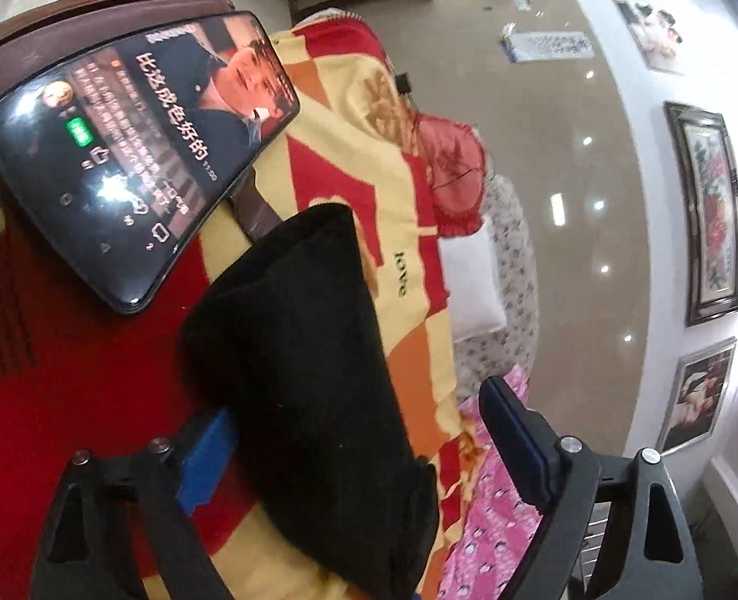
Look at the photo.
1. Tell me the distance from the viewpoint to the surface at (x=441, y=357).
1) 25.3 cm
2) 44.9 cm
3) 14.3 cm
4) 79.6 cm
2)
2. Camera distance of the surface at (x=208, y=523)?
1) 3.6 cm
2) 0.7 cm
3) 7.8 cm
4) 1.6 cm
3)
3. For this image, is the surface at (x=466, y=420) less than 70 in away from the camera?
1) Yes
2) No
1)
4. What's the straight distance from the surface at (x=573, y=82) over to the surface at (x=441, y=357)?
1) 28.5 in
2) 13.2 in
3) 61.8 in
3)
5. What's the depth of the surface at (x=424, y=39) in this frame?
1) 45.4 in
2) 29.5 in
1)
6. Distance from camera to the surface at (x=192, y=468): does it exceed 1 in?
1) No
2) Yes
2)
